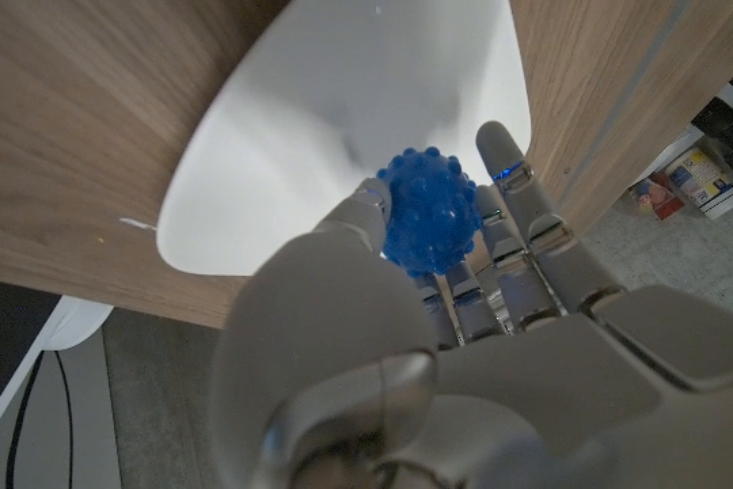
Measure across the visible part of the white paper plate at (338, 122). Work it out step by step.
Actual size ≈ 17.7 cm
Edge pixels: (174, 175), (517, 43)
Size in the image = √((517 − 174)² + (175 − 43)²) = 368 px
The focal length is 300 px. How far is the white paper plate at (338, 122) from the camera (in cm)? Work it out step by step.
Distance from the camera = focal length × actual size ÷ size in the image = 300 × 17.7 ÷ 368 = 14.4 cm
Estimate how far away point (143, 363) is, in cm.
106.9
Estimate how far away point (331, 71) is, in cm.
13.1
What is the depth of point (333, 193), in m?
0.190
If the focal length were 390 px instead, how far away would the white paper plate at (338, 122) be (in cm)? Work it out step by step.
Distance from the camera = focal length × actual size ÷ size in the image = 390 × 17.7 ÷ 368 = 18.8 cm
